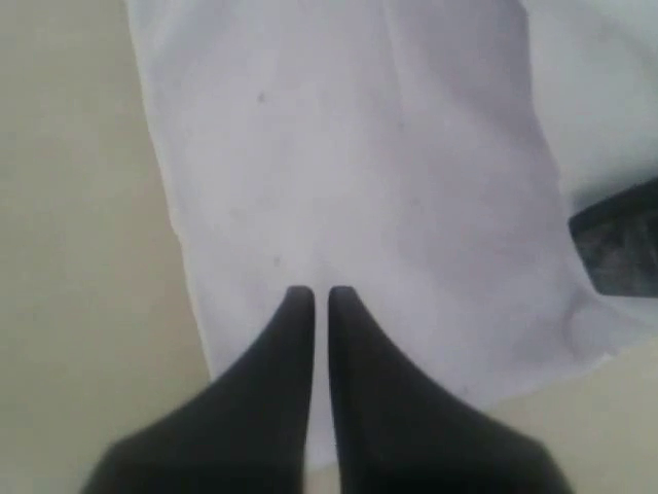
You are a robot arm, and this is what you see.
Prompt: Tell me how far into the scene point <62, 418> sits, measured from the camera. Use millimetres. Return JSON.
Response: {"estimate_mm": 208}

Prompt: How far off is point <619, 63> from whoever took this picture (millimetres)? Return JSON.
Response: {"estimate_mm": 238}

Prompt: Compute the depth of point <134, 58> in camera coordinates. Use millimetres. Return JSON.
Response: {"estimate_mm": 212}

